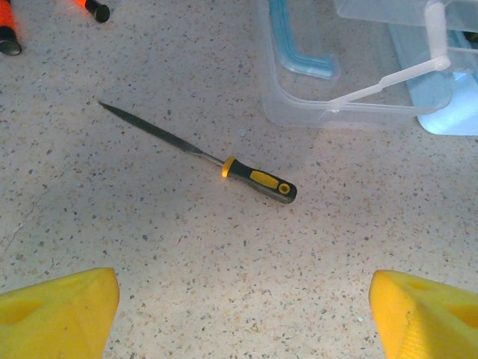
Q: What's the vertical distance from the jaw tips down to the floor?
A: around 121 mm
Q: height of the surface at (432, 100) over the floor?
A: around 26 mm
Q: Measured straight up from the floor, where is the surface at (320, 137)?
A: around 0 mm
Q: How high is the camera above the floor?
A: around 218 mm
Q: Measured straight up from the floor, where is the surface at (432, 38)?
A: around 107 mm
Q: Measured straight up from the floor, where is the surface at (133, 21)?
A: around 0 mm
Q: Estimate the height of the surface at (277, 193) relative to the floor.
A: around 16 mm
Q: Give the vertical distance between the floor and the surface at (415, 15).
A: around 119 mm
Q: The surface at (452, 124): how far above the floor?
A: around 24 mm
